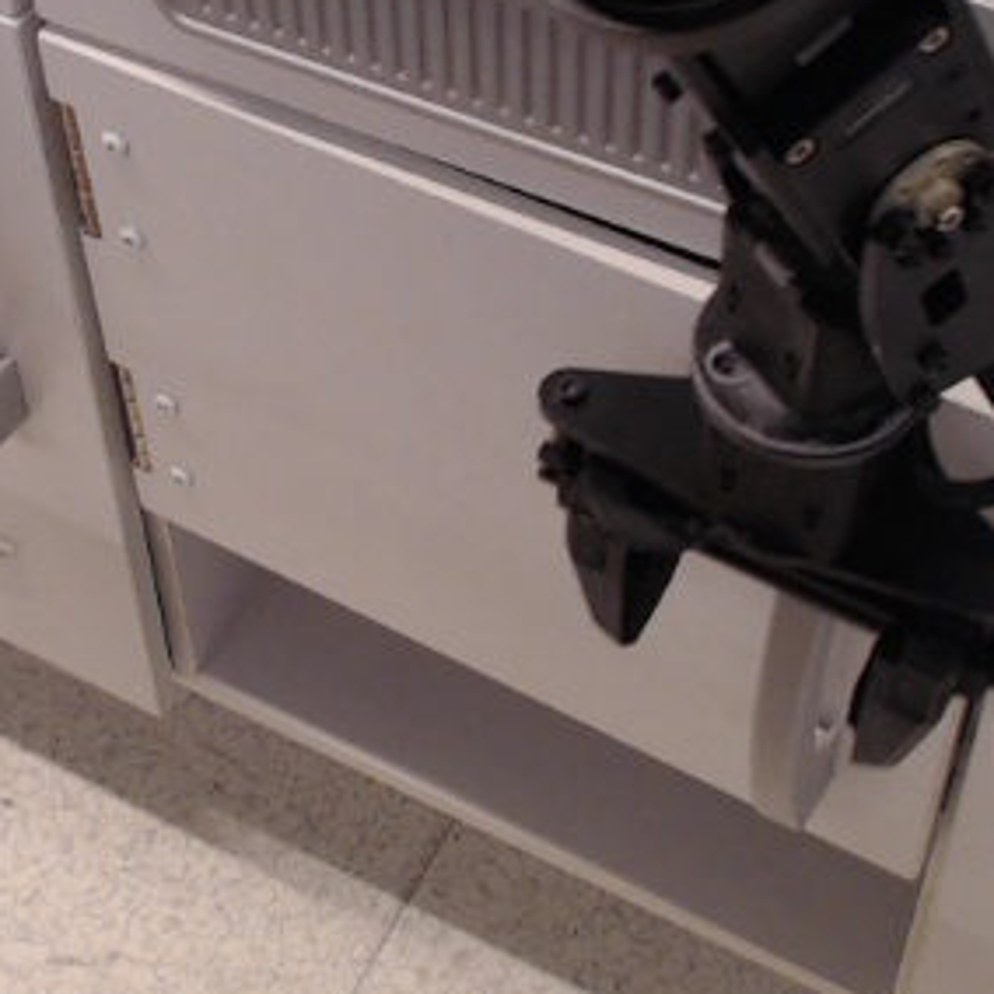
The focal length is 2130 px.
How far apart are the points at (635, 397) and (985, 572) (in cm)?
7.2
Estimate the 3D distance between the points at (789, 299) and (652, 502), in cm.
9.5
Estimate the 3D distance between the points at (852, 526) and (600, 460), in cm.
5.4
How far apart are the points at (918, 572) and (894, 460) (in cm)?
2.3
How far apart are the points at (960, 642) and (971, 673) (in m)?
0.01
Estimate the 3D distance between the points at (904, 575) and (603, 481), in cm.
6.2
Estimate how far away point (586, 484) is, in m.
0.42
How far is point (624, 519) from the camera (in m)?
0.41
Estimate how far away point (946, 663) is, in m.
0.39
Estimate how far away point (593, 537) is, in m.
0.42
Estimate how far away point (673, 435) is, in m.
0.41
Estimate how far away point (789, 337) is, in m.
0.34
